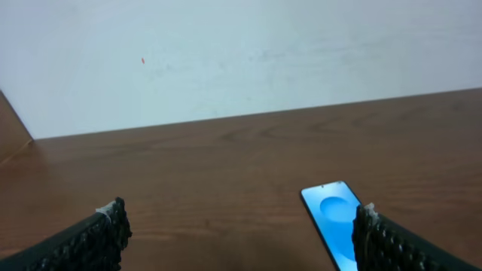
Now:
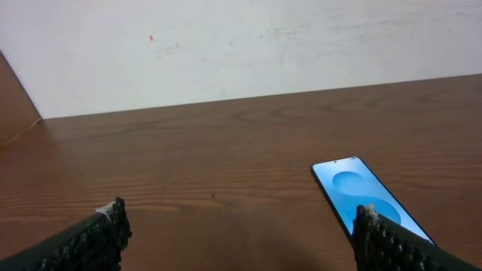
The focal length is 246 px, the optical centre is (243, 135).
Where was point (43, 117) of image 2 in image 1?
[34, 138]
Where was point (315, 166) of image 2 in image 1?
[303, 191]
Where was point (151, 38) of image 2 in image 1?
[143, 61]
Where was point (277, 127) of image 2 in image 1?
[267, 148]
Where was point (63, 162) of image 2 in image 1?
[57, 188]
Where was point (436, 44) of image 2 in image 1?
[416, 63]
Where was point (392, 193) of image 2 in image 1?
hidden
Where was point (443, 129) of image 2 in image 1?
[422, 149]
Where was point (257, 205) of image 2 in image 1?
[250, 233]
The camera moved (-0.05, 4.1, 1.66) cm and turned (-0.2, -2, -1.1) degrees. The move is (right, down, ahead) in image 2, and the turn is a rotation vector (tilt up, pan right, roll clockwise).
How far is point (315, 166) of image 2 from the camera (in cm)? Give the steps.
Same point in image 1: (303, 191)
Lens distortion: small
With the camera's turn undone = (303, 191) rotated by (0.2, 2, 1.1) degrees = (311, 192)
Disparity in y = 192 - 166 = 26 px
Pixels from centre = 192 - 135 = 57 px
Depth = (focal length * move down - pixels from centre * move ahead) / disparity = (246 * 4.1 - 57 * 1.66) / 26 = (1008.6 - 94.62) / 26 = 913.98 / 26 = 35.2 cm
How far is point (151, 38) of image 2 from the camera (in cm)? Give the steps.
Same point in image 1: (143, 61)
Lens distortion: small
With the camera's turn undone = (143, 61) rotated by (0.2, 2, 1.1) degrees = (154, 59)
Disparity in y = 59 - 38 = 21 px
Pixels from centre = 59 - 135 = -76 px
Depth = (focal length * move down - pixels from centre * move ahead) / disparity = (246 * 4.1 - (-76) * 1.66) / 21 = (1008.6 - (-126.16)) / 21 = 1134.76 / 21 = 54.0 cm
